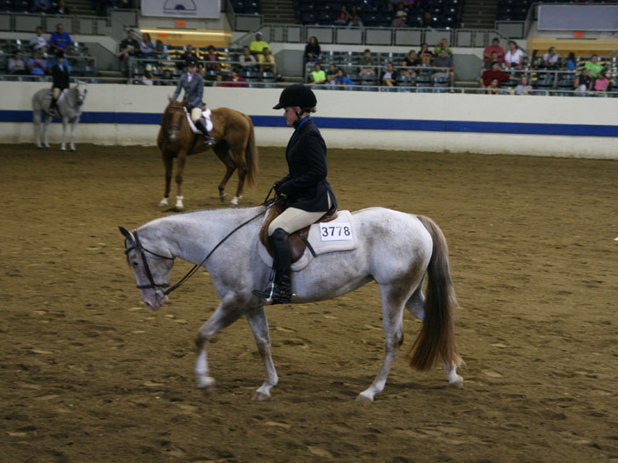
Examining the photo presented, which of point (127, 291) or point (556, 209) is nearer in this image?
point (127, 291)

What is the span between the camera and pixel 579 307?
7.53 meters

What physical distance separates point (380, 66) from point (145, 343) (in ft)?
61.7

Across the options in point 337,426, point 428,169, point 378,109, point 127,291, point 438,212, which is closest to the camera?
point 337,426

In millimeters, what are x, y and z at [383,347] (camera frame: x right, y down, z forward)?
(727, 1124, 6415)

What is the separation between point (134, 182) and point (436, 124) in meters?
11.2

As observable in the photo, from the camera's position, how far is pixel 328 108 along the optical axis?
22.3m

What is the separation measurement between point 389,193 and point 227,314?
9.68 m

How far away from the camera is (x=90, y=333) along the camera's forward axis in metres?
6.49

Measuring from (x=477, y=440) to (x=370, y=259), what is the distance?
1.60 meters

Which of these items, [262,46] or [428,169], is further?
[262,46]

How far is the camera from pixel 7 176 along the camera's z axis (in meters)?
15.6

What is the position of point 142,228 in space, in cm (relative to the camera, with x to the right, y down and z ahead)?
(-134, -2, 531)

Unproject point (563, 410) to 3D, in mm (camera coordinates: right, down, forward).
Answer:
(1936, 1361, 5001)

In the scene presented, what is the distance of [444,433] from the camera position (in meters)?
4.64

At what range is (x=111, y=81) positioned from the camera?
22819 millimetres

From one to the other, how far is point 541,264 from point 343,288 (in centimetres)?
497

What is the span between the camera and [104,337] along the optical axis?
21.0 feet

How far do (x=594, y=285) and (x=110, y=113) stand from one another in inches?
681

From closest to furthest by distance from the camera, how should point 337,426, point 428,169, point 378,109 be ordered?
point 337,426, point 428,169, point 378,109

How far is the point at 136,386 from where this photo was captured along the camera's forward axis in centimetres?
533

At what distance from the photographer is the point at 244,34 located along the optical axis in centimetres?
2839

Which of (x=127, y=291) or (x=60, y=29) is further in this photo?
(x=60, y=29)
